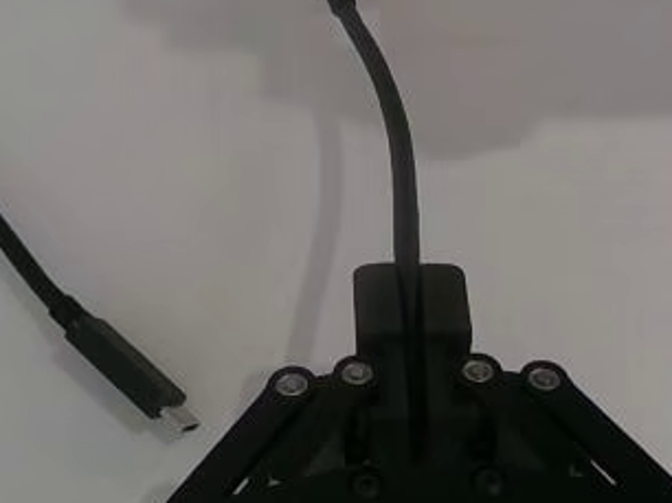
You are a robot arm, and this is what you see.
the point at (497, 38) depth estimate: 10.2 inches
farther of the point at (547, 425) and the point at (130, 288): the point at (130, 288)
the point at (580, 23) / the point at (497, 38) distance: 1.1 inches
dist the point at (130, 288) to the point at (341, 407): 3.7 inches
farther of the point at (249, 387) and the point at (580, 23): the point at (580, 23)
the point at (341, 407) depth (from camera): 5.7 inches
